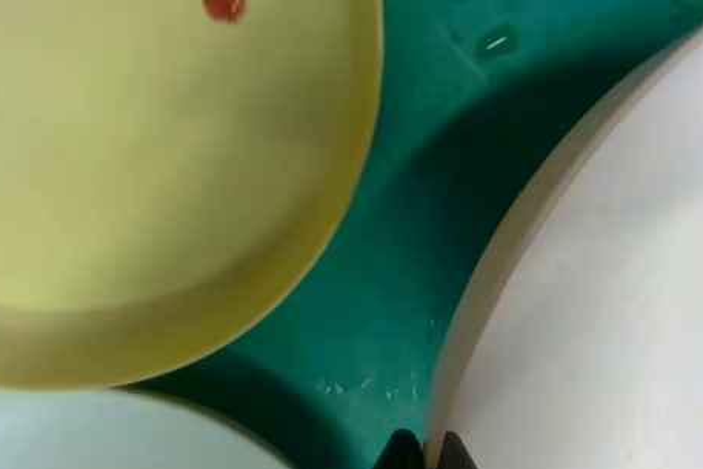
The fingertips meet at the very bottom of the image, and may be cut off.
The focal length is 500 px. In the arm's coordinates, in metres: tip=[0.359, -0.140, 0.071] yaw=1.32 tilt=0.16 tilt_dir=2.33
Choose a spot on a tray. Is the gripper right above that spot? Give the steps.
Tray: at (391, 308)
Spot straight below the gripper: (403, 309)
Gap right in the image: about -0.004 m
Gap up in the image: about 0.000 m
Image right, in the arm's axes = (cos(yaw), sin(yaw)) = (cos(1.32), sin(1.32)) = (0.248, 0.969)
Image up, in the arm's axes = (-sin(yaw), cos(yaw)) = (-0.969, 0.248)
Move = gap right * image right + gap up * image up = -0.004 * (0.248, 0.969) + 0.000 * (-0.969, 0.248) = (-0.001, -0.004) m
New position = tip + move = (0.359, -0.140) + (-0.001, -0.004) = (0.358, -0.144) m
Length of the move = sqrt((-0.001)^2 + (-0.004)^2) = 0.004 m
Lined up (within 0.02 m)? 0.004 < 0.02, so yes
